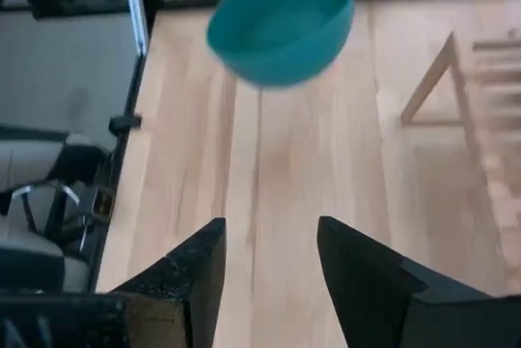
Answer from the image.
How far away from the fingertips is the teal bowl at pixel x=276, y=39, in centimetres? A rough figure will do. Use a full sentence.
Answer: The teal bowl at pixel x=276, y=39 sits 28 cm from the gripper's fingertips.
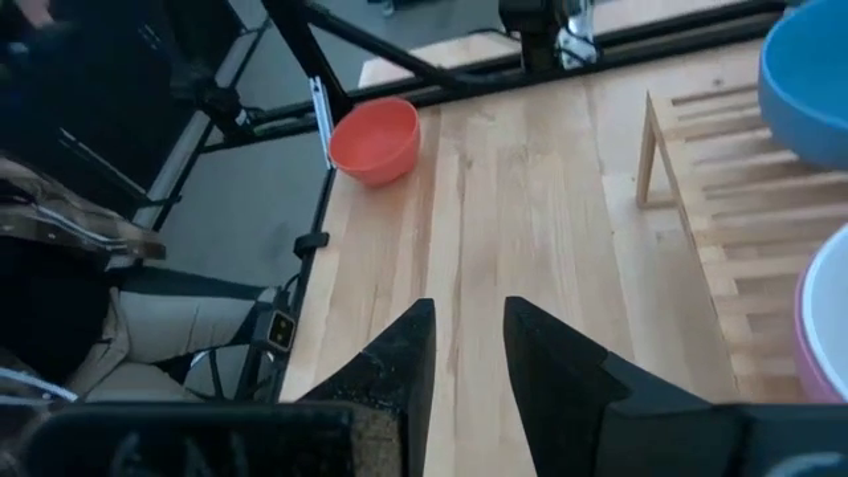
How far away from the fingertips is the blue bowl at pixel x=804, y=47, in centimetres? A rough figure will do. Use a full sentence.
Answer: The blue bowl at pixel x=804, y=47 sits 38 cm from the gripper's fingertips.
